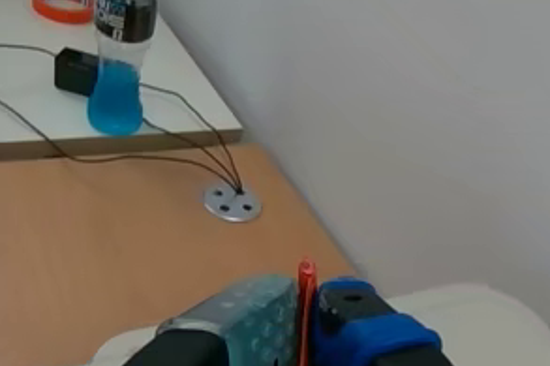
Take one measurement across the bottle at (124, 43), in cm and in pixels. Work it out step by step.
Real span ≈ 6.3 cm
Edges: (97, 41), (150, 46)
Span in pixels = √((150 - 97)² + (46 - 41)²) = 53 px
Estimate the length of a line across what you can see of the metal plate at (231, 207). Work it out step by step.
Real span ≈ 7.4 cm
Edges: (203, 195), (259, 211)
Span in pixels = √((259 - 203)² + (211 - 195)²) = 58 px
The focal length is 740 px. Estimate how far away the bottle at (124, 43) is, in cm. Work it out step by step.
Distance = focal length × real span / span in pixels = 740 × 6.3 / 53 = 88.0 cm
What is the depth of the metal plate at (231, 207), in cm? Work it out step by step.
Distance = focal length × real span / span in pixels = 740 × 7.4 / 58 = 94.4 cm
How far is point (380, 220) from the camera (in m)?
0.877
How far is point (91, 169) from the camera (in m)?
0.903
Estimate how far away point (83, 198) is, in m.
0.866
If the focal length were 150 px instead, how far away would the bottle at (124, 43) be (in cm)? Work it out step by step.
Distance = focal length × real span / span in pixels = 150 × 6.3 / 53 = 17.8 cm
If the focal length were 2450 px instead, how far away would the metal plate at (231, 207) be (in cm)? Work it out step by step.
Distance = focal length × real span / span in pixels = 2450 × 7.4 / 58 = 312.6 cm
